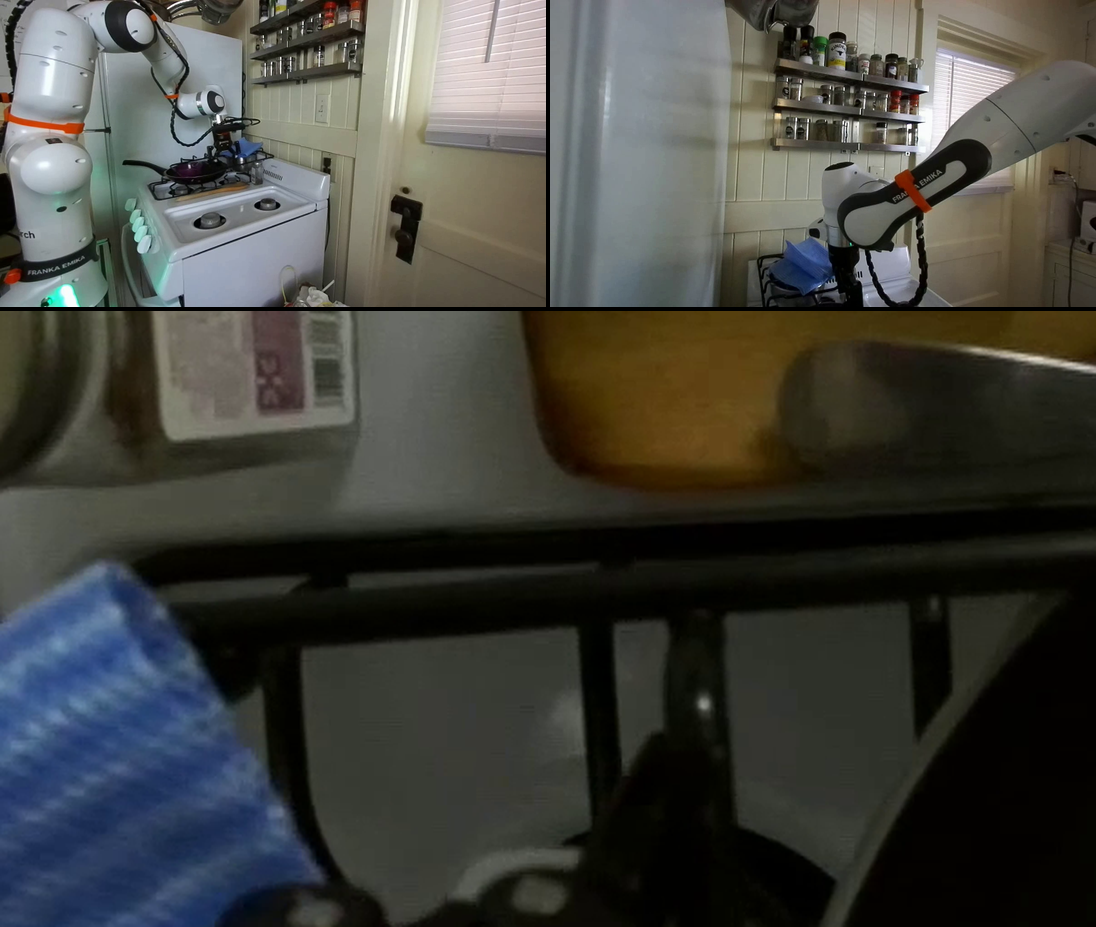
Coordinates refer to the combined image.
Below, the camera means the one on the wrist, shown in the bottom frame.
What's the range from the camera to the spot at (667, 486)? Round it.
23 centimeters.
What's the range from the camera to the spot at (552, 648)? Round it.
26 centimeters.
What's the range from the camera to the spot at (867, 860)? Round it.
17 centimeters.
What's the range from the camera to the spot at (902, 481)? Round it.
24 centimeters.
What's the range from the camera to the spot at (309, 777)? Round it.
27 centimeters.
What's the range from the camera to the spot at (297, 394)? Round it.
23 centimeters.
